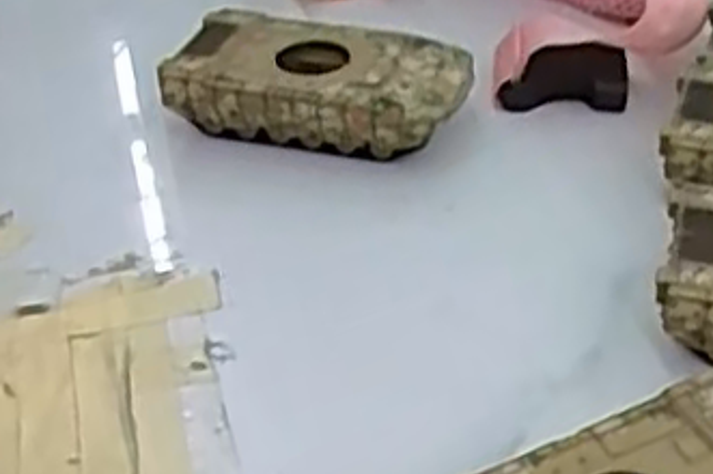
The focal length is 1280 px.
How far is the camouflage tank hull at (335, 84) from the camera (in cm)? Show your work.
Edges: (159, 63), (461, 105)
Actual span ≈ 10.1 cm
Span in the image = √((461 − 159)² + (105 − 63)²) = 305 px
Depth = focal length × actual span / span in the image = 1280 × 10.1 / 305 = 42.4 cm
